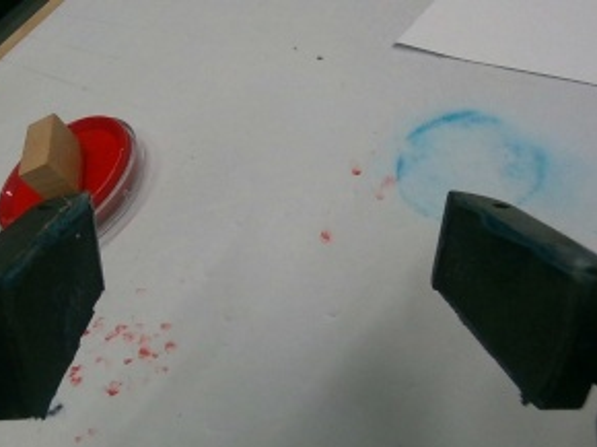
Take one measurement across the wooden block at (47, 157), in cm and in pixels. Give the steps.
Actual size ≈ 2.6 cm
Edge pixels: (21, 157), (81, 157)
Size in the image = 81 - 21 = 60 px
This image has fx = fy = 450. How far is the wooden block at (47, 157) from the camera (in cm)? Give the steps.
Distance = focal length × actual size / size in the image = 450 × 2.6 / 60 = 19.5 cm
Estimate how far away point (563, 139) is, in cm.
14.1
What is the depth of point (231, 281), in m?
0.16
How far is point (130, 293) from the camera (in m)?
0.18
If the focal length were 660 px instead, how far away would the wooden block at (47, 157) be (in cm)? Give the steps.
Distance = focal length × actual size / size in the image = 660 × 2.6 / 60 = 28.6 cm
